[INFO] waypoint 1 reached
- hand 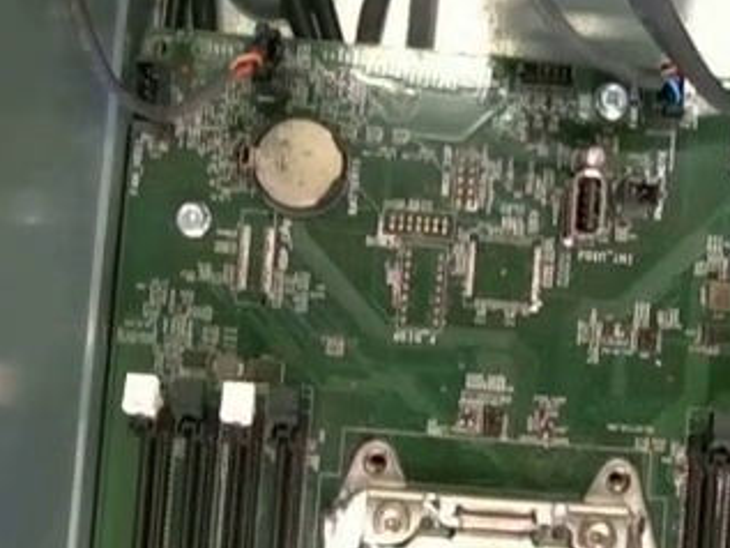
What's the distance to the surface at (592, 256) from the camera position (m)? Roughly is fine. About 0.21 m.
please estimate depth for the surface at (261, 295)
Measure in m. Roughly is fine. It's about 0.21 m away.
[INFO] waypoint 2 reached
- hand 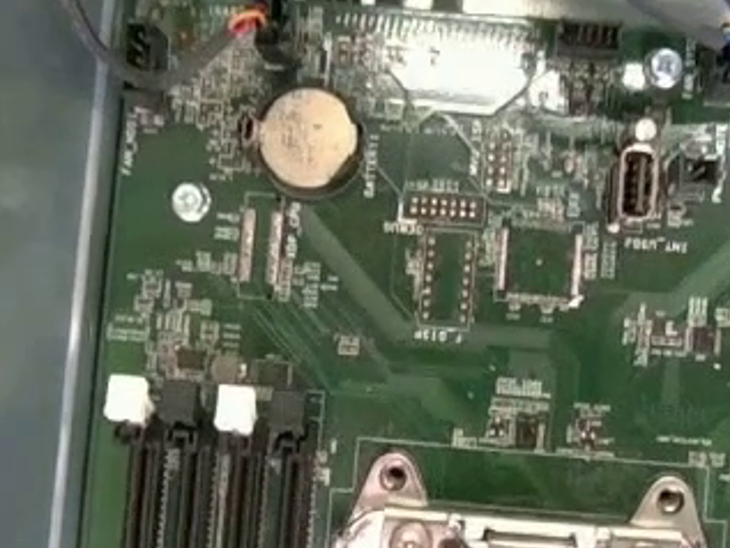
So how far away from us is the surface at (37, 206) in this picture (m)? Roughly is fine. Its depth is about 0.17 m.
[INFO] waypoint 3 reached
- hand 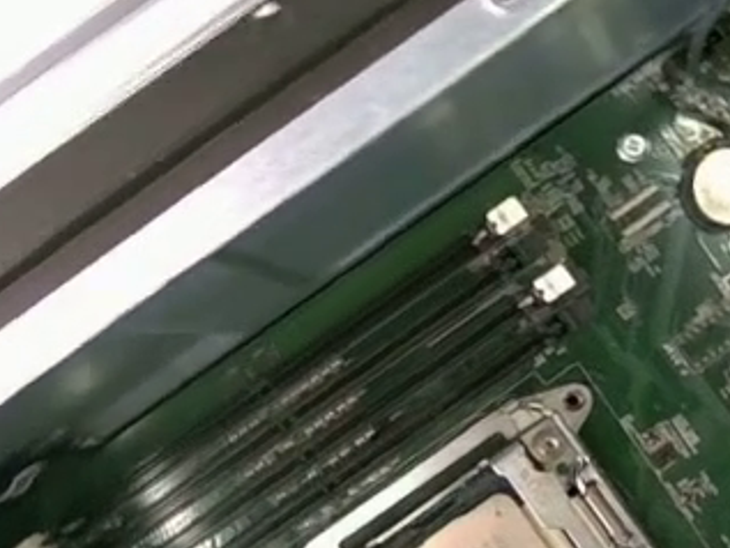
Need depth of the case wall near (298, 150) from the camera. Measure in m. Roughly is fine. The depth is 0.10 m.
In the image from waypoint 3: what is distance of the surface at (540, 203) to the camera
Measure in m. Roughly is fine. 0.24 m, roughly.
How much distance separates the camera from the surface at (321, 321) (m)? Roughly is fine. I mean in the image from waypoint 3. It's 0.25 m away.
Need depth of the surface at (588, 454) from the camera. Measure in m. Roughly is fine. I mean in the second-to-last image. The surface at (588, 454) sits about 0.18 m away.
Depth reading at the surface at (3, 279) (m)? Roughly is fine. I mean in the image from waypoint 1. About 0.17 m.
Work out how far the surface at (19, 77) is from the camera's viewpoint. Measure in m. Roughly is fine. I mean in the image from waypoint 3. Depth: 0.28 m.
